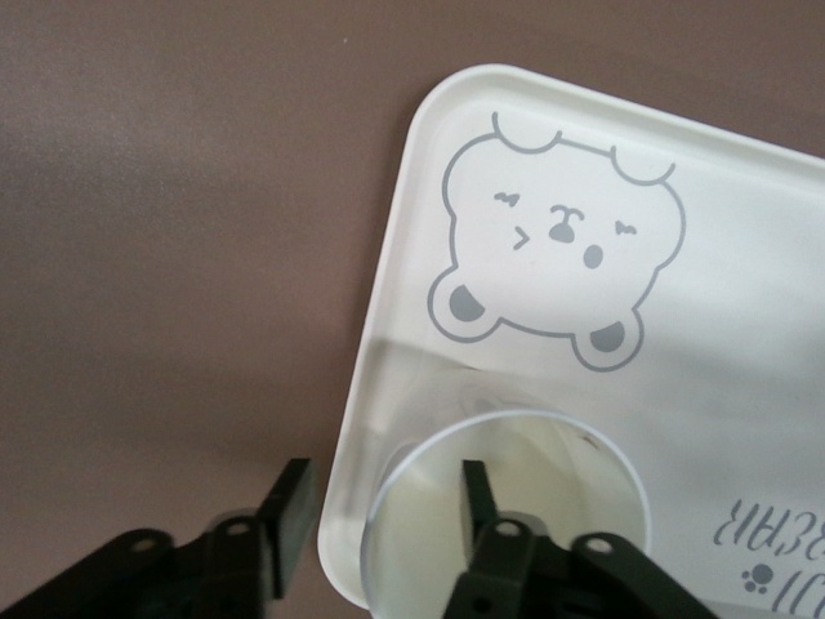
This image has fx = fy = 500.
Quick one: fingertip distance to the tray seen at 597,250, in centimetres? Approx. 12.8 centimetres
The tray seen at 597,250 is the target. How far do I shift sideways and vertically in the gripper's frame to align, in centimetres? 8.4 centimetres to the right; 8.5 centimetres up
